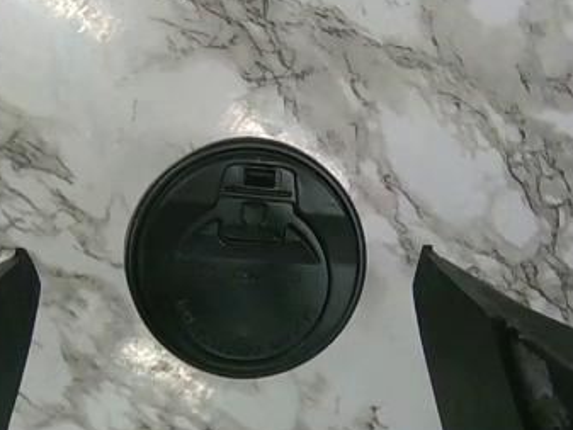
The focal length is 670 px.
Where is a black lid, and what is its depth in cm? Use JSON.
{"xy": [243, 240], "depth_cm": 24.2}
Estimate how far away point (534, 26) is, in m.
0.366
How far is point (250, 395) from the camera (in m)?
0.363
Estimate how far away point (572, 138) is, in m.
0.371
